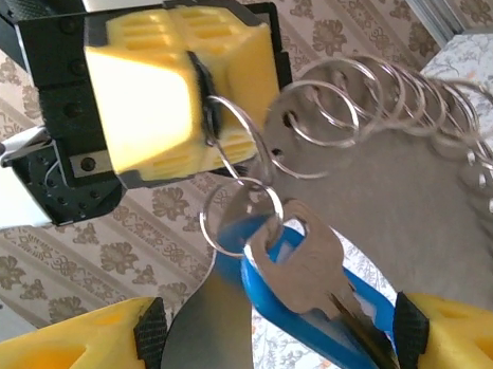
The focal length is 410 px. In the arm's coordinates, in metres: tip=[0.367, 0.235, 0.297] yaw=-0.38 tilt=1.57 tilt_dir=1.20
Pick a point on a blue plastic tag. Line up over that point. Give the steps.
Blue plastic tag: at (325, 336)
Spot straight below the gripper: (306, 336)
Gap right in the picture ≈ 0.004 m
Gap up in the picture ≈ -0.001 m
Picture right, in the arm's axes = (cos(yaw), sin(yaw)) = (cos(-0.38), sin(-0.38)) = (0.929, -0.371)
Picture up, in the arm's axes = (-sin(yaw), cos(yaw)) = (0.371, 0.929)
Move = gap right · picture right + gap up · picture up = 0.004 · (0.929, -0.371) + (-0.001) · (0.371, 0.929) = (0.003, -0.002) m
Target = tip + move = (0.367, 0.235) + (0.003, -0.002) = (0.370, 0.233) m
Distance to move = √(0.003² + (-0.002)²) = 0.004 m
Lined up before moving (within 0.02 m)? 0.004 < 0.02, so yes
